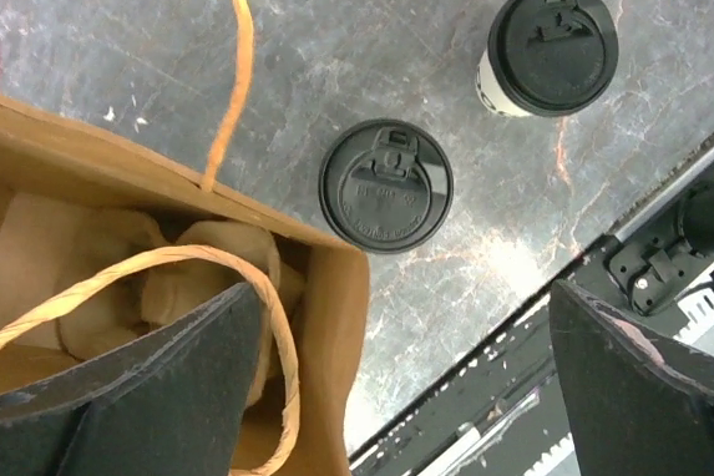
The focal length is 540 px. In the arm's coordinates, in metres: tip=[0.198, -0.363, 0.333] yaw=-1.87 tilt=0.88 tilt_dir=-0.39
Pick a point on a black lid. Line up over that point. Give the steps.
Black lid: pixel (384, 170)
Spot straight below the gripper: (374, 254)
Gap right in the picture ≈ 0.007 m
Gap up in the picture ≈ 0.055 m
Picture right, in the arm's axes = (cos(yaw), sin(yaw)) = (cos(-1.87), sin(-1.87)) = (-0.295, -0.956)
Picture up, in the arm's axes = (-sin(yaw), cos(yaw)) = (0.956, -0.295)
Move = gap right × picture right + gap up × picture up = 0.007 × (-0.295, -0.956) + 0.055 × (0.956, -0.295) = (0.051, -0.023) m
New position = tip + move = (0.198, -0.363) + (0.051, -0.023) = (0.249, -0.386) m
Length of the move = √(0.051² + (-0.023)²) = 0.056 m
Lined up to begin with (within 0.02 m)? 0.056 ≥ 0.02, so no
